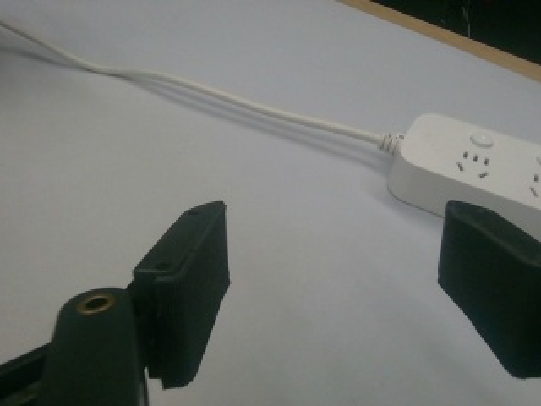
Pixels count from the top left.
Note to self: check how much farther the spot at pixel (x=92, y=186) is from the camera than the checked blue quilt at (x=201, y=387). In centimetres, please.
No checked blue quilt in view

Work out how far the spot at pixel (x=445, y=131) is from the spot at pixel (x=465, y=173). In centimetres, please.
4

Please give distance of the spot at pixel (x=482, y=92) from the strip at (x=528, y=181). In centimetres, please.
17

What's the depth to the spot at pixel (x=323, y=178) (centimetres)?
25

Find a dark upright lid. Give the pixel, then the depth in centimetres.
Not in frame

